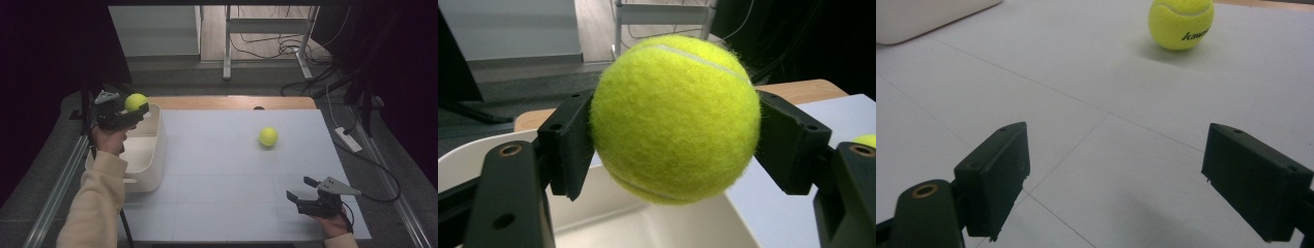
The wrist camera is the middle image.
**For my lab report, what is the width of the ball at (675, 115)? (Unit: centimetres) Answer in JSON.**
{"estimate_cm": 6.8}

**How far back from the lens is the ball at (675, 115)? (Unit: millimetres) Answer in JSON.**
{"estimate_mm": 76}

